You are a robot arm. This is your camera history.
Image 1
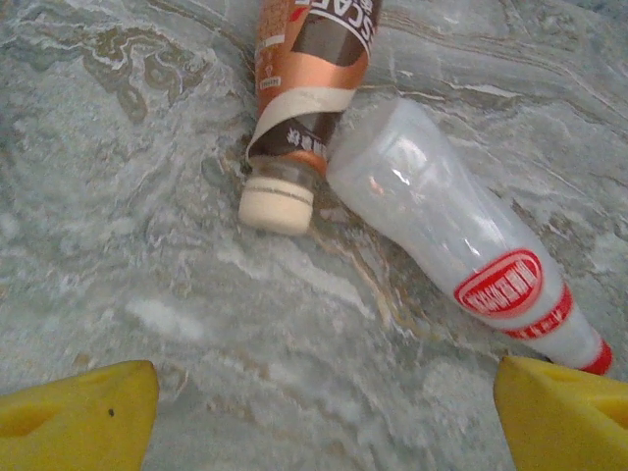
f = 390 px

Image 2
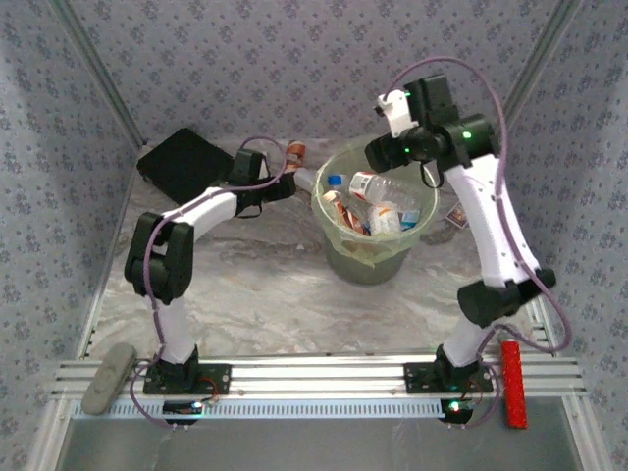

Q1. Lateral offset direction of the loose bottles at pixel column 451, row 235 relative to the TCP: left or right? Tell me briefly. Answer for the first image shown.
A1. Right, judging by the image.

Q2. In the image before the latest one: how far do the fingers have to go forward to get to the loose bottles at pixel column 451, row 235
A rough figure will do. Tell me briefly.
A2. Roughly 9 cm ahead of the tips.

